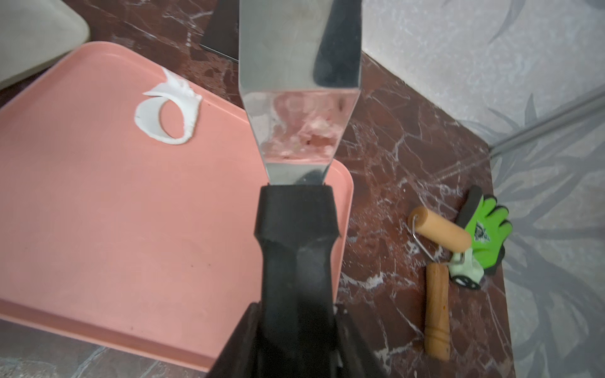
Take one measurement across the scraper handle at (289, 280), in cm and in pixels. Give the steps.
True size ~ 2.4 cm
Opposite edges: (262, 281), (330, 280)
Apparent size = sqrt((330 - 262)**2 + (281 - 280)**2) = 68 px
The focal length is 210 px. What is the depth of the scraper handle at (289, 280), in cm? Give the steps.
Depth = focal length * true size / apparent size = 210 * 2.4 / 68 = 7.4 cm
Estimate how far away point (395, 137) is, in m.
0.423
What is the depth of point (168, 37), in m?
0.310
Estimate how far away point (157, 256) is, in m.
0.214
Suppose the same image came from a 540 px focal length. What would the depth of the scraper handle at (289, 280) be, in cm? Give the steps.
Depth = focal length * true size / apparent size = 540 * 2.4 / 68 = 19.1 cm
